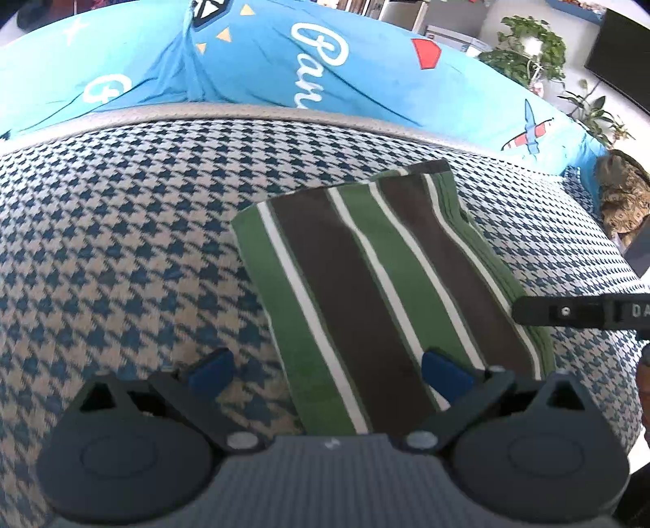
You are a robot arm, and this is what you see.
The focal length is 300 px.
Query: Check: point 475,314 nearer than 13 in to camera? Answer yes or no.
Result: Yes
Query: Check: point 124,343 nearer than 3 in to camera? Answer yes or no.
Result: No
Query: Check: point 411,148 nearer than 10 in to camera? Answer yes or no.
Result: No
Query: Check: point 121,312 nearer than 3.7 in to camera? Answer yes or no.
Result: No
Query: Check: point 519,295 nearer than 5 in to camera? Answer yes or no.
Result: No
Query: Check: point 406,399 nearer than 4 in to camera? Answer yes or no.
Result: No
